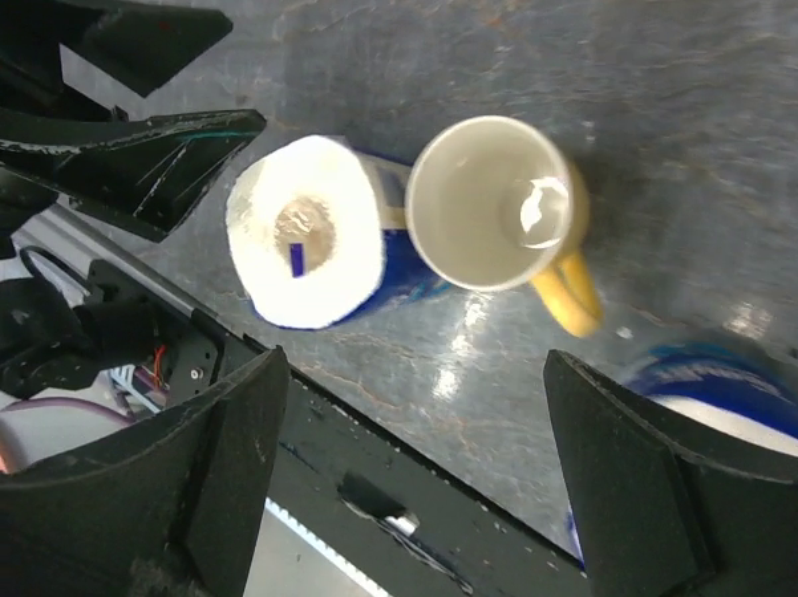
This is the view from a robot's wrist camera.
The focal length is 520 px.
Q1. Right or left: which way to slide the gripper toward the paper towel roll at x=316, y=228?
A1. left

Q2. Estimate the distance from the fingertips to the yellow mug at x=497, y=203. Answer in inches.
A2. 8.0

Q3. Tell me whether the jaws would still fall short of the paper towel roll at x=316, y=228 once pushed 2 in along their axis.
A3. Yes

